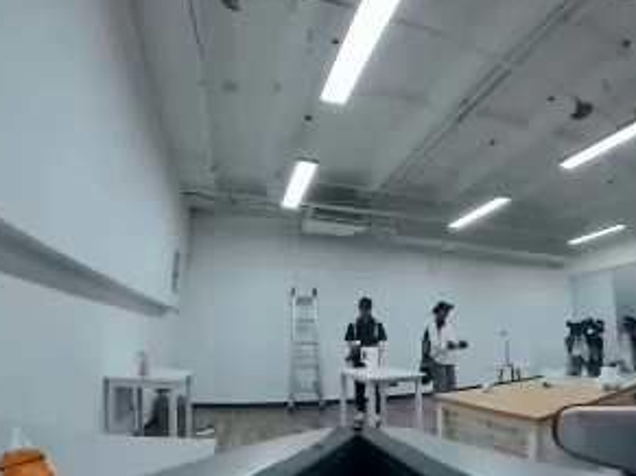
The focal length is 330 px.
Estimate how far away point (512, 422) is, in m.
1.387
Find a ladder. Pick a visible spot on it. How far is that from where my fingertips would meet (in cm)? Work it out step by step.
Where the fingertips would meet: pixel (375, 421), depth ≈ 11.0 cm
Ladder: pixel (302, 304), depth ≈ 526.2 cm
Ahead = object depth - fingertip depth = 526.2 - 11.0 = 515.2 cm
Right of the fingertips ≈ -81.1 cm
Down from the fingertips ≈ 50.4 cm
Total distance = √(ahead² + right² + down²) = √(515.2² + (-81.1)² + 50.4²) = 524.0 cm
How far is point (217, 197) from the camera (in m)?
4.531
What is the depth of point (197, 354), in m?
4.514
